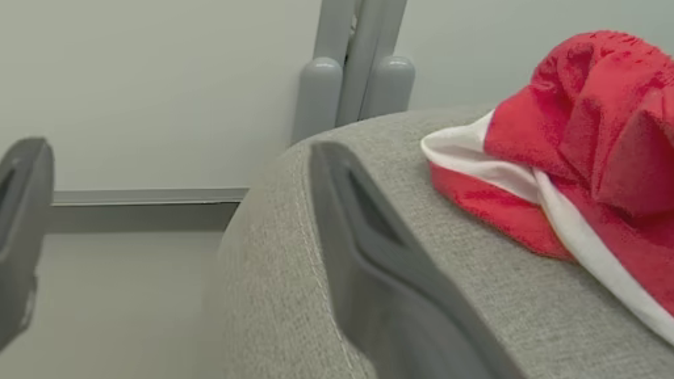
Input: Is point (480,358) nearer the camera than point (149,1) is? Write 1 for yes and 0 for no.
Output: 1
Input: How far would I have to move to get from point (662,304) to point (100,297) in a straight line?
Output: 56.3 centimeters
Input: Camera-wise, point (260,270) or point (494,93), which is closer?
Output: point (260,270)
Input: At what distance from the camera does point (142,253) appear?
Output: 73.1 centimeters
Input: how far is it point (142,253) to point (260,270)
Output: 45.7 centimeters
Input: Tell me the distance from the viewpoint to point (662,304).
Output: 24.0 centimeters
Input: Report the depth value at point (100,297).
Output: 66.8 centimeters
